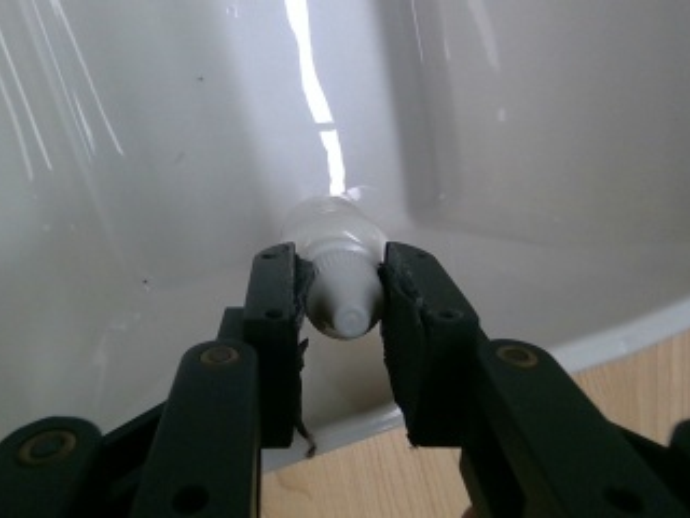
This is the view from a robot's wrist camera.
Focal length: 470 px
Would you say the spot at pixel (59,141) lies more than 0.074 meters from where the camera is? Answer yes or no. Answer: yes
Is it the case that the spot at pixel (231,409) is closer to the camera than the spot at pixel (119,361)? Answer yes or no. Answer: yes
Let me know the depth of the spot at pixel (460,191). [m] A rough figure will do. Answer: 0.22 meters
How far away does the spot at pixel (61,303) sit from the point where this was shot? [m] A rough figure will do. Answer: 0.19 meters
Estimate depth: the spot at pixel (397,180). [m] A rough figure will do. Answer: 0.22 meters
